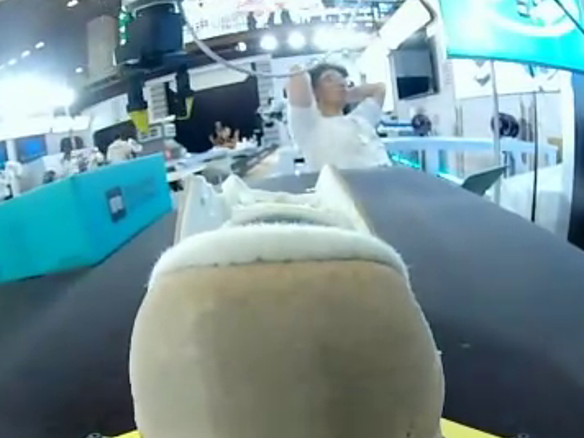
Point (455, 343) sits 19 cm from the camera.
Point (164, 187) appears at a camera distance of 76 cm.
From point (56, 114) to point (455, 343) it is 673 cm.
Measured from the camera, the closer of point (415, 118) and point (435, 235) is point (435, 235).
The z-distance from the camera to point (401, 7) is 489 cm.
Relative to the camera, point (232, 104) sits at a depth of 562 cm.
The range from the camera to point (56, 114) is 496 cm.
The segment joining point (401, 7) and point (164, 187) has a length of 583 cm.
